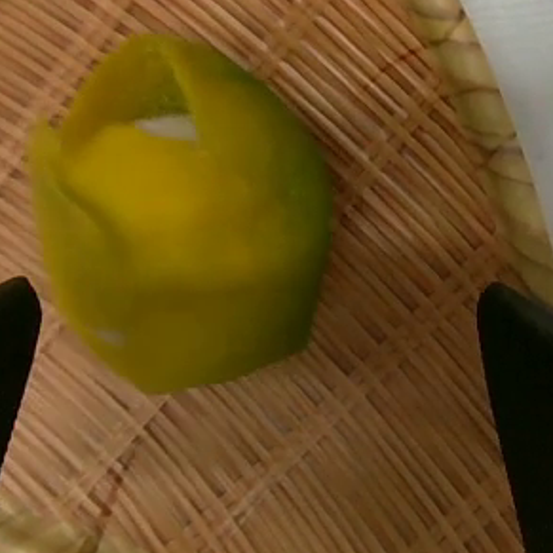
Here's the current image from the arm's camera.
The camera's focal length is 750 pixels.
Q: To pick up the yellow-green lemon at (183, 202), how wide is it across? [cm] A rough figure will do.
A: 6 centimetres
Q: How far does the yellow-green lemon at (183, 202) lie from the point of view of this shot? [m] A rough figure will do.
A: 0.15 metres
